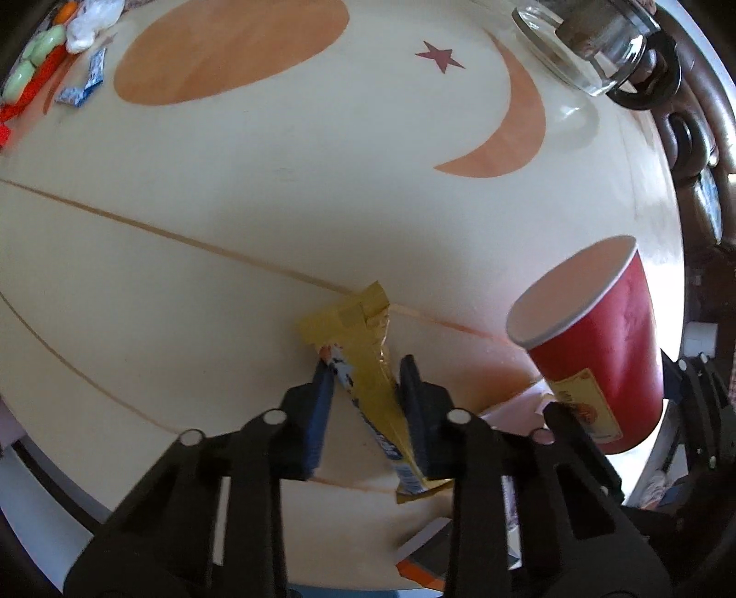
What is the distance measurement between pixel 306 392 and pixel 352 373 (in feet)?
0.062

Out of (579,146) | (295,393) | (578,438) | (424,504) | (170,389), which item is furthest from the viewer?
(579,146)

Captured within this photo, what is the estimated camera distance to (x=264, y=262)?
0.128 metres

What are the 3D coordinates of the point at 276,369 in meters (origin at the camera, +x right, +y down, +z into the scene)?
(-0.044, 0.035, 0.127)

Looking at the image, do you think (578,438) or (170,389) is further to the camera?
(170,389)

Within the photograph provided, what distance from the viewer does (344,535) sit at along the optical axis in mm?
128

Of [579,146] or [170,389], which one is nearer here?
[170,389]

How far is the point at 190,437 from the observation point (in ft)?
0.207

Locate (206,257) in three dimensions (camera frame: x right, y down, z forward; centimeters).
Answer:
(-8.0, -1.9, 12.3)

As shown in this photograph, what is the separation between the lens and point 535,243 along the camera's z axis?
156mm

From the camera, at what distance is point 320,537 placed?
0.126 metres

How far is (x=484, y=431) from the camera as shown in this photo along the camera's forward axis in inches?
2.68

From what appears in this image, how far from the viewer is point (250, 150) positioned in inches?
5.06

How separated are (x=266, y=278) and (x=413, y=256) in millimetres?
73

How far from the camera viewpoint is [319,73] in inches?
5.37

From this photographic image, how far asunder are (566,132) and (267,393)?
0.974 feet

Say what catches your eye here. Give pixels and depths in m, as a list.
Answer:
- yellow wrapper [368,368]: 0.101 m
- tabletop [275,221]: 0.130 m

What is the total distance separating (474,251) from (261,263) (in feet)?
0.367
